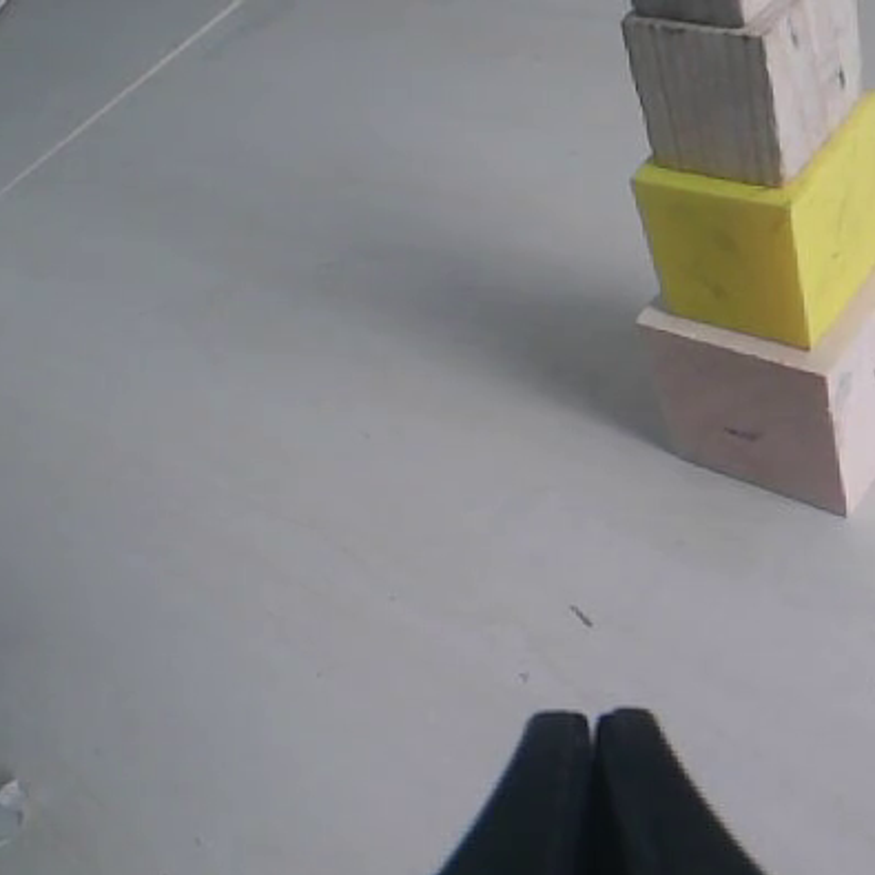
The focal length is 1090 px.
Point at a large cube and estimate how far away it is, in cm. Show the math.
Pixel: (743, 100)
Opposite edges: (643, 105), (859, 85)
Apparent size = √((859 - 643)² + (105 - 85)²) = 217 px
Real size ≈ 6.8 cm
Distance = focal length · real size / apparent size = 1090 · 6.8 / 217 = 34.2 cm
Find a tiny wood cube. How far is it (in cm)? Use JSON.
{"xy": [807, 426], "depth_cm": 38.0}
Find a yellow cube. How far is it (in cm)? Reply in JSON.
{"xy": [752, 260], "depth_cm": 34.7}
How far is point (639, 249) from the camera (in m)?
0.56
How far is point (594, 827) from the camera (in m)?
0.10
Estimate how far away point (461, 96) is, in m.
0.70
